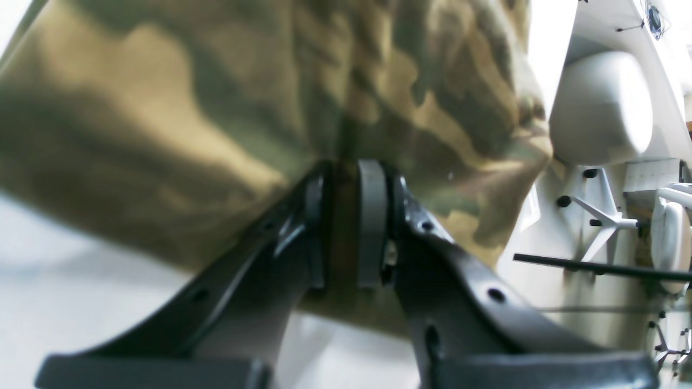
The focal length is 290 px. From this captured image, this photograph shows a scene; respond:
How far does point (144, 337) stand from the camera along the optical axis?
5.1 cm

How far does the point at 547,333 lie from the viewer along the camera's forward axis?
0.05 meters

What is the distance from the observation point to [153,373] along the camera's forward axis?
0.137ft

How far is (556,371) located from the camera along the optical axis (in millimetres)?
42

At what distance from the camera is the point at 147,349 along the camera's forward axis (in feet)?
0.16

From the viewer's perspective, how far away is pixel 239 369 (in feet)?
0.14

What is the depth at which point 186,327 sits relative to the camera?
53 mm
